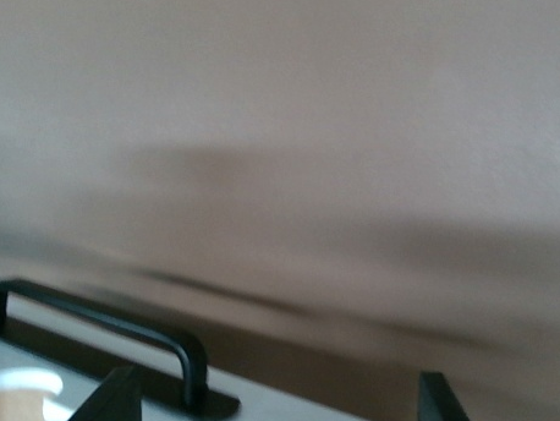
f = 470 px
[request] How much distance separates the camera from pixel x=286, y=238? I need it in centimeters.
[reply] 37.7 centimeters
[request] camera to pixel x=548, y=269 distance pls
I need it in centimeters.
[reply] 28.7 centimeters
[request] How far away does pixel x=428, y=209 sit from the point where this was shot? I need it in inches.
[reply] 12.7 inches
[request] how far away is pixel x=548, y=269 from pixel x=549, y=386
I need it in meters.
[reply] 0.075 meters
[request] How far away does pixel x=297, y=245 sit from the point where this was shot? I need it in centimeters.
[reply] 37.3 centimeters
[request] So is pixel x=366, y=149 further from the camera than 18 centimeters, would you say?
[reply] Yes
